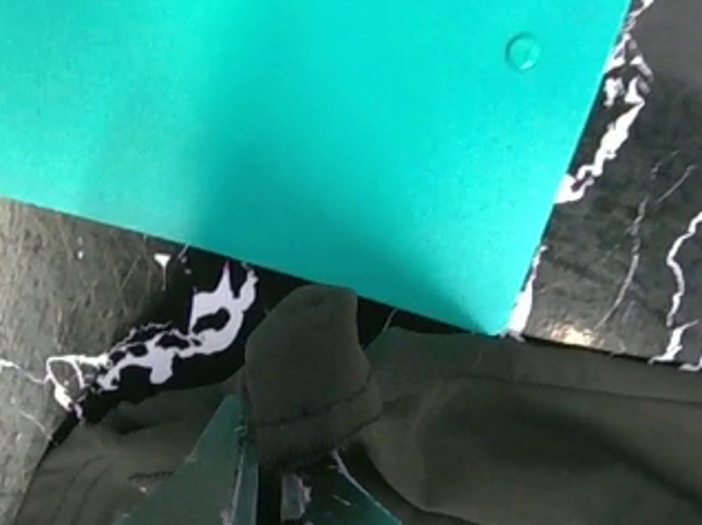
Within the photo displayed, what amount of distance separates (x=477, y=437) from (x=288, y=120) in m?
0.125

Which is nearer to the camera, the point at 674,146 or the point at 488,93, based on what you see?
the point at 488,93

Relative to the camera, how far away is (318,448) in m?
0.116

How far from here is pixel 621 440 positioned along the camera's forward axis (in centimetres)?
29.4

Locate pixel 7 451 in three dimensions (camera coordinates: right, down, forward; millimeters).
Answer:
(-98, 54, 238)

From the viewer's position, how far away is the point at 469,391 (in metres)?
0.279

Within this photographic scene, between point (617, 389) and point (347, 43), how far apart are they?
0.474 feet

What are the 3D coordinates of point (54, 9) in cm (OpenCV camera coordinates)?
(-7.3, -6.2, 21.0)

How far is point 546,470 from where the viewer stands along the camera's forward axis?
291 millimetres

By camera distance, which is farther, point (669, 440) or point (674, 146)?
point (669, 440)

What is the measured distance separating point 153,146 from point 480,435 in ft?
0.464

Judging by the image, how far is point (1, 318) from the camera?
229 mm

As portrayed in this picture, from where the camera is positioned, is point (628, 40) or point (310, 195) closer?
point (310, 195)

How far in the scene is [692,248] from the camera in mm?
278

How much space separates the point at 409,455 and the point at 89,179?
0.134m

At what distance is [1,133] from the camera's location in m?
0.214

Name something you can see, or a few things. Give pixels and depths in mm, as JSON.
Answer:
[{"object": "dark cloth", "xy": [639, 473], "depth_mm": 300}, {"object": "green mat", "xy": [133, 31], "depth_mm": 215}]

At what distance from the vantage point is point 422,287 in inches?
9.46
